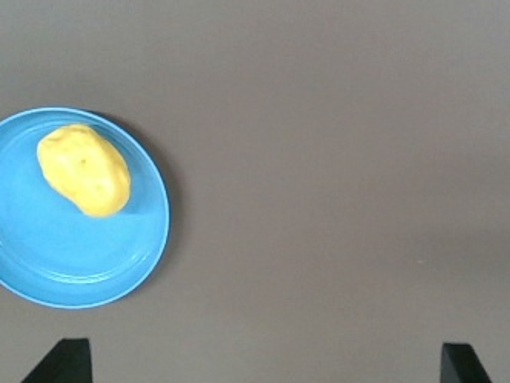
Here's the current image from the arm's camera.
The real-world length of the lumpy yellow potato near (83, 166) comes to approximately 8.9cm.
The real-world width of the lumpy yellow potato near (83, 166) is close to 6.2cm.
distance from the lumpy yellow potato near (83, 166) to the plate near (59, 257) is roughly 12.2cm
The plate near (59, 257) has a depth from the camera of 58.1cm.
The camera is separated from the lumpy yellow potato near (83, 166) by 51.7cm.
